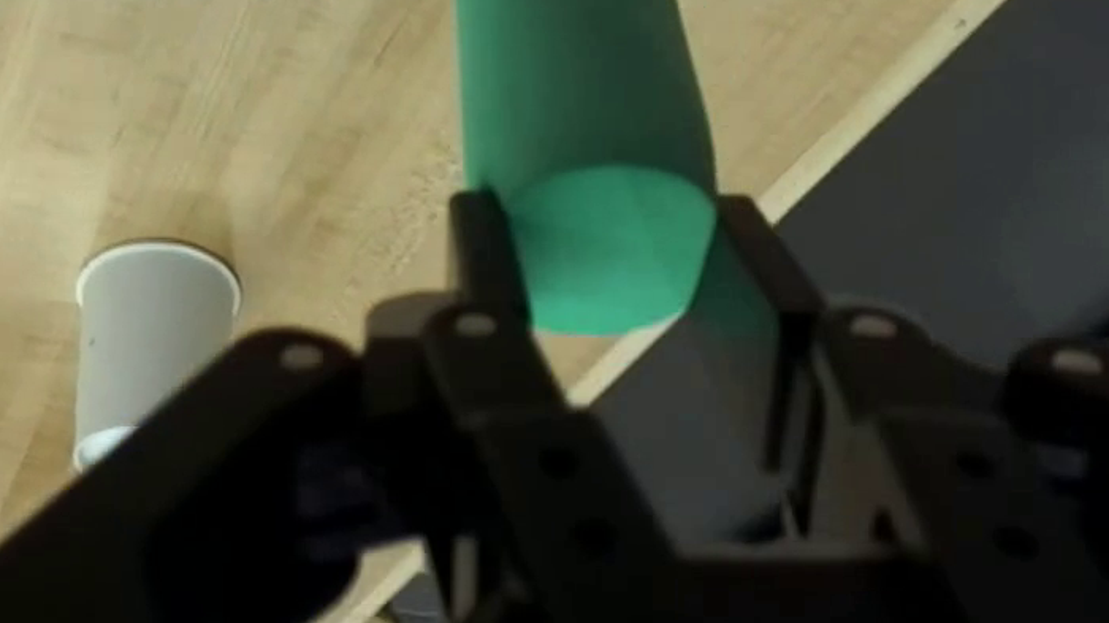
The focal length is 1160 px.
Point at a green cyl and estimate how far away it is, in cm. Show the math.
Location: (585, 121)
Edge pixels: (463, 128), (693, 74)
Apparent span = √((693 - 463)² + (128 - 74)²) = 236 px
Real span ≈ 3.5 cm
Depth = focal length · real span / apparent span = 1160 · 3.5 / 236 = 17.2 cm
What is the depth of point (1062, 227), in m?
2.082
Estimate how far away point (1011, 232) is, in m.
2.080
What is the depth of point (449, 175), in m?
0.513
